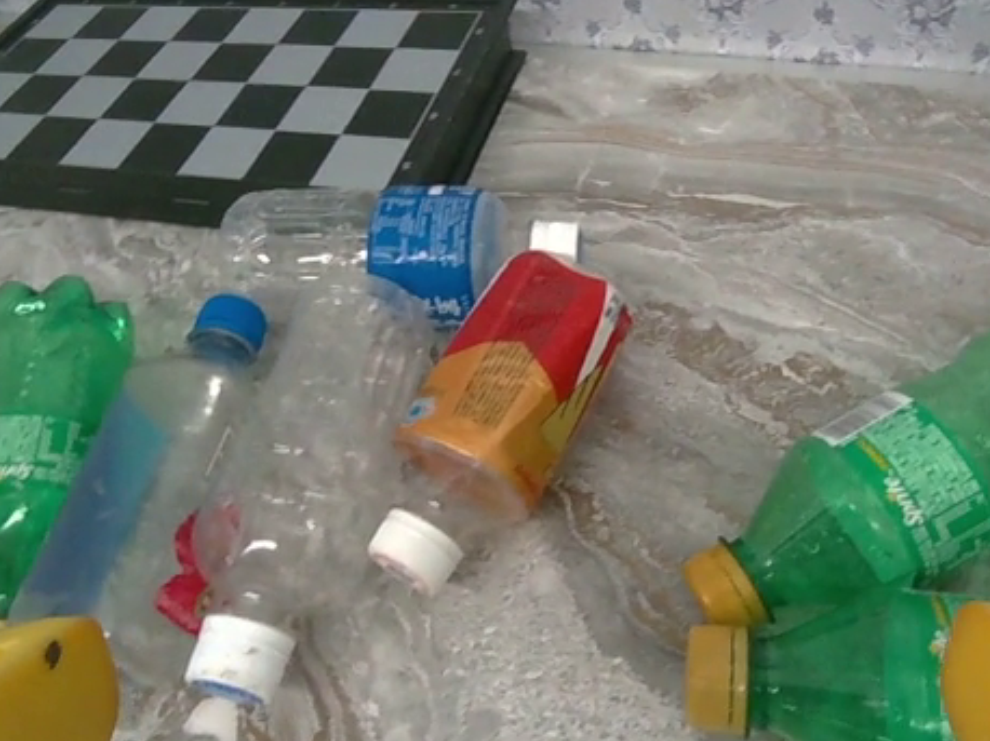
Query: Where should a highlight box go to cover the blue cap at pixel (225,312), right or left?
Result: Left.
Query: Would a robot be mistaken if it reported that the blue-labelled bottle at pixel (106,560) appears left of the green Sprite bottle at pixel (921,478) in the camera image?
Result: No.
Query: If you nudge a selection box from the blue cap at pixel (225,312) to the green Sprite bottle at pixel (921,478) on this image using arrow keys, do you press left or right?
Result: Right.
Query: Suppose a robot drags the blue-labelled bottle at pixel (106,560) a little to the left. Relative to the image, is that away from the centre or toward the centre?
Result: Away from the centre.
